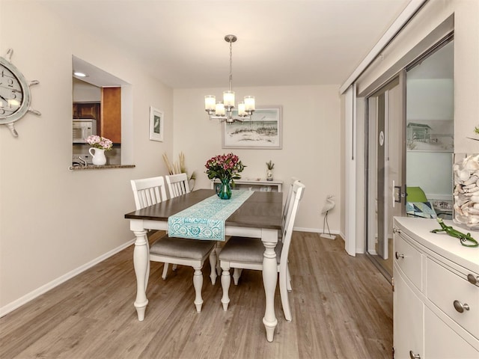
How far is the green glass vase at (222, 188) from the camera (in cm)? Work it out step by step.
Edge pixels: (223, 178), (223, 199)
Physical size ≈ 21.2 cm
Apparent size = 199 − 178 = 21 px
Focal length ≈ 240 px
Distance from the camera = focal length × physical size / apparent size = 240 × 21.2 / 21 = 242.3 cm
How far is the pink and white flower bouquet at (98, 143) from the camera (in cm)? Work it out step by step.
Edge pixels: (86, 138), (112, 146)
Physical size ≈ 29.3 cm
Apparent size = √((112 − 86)² + (146 − 138)²) = 27 px
Distance from the camera = focal length × physical size / apparent size = 240 × 29.3 / 27 = 260.4 cm
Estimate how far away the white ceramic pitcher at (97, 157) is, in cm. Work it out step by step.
Edge pixels: (97, 148), (97, 166)
Physical size ≈ 19.4 cm
Apparent size = 166 − 148 = 18 px
Distance from the camera = focal length × physical size / apparent size = 240 × 19.4 / 18 = 258.7 cm
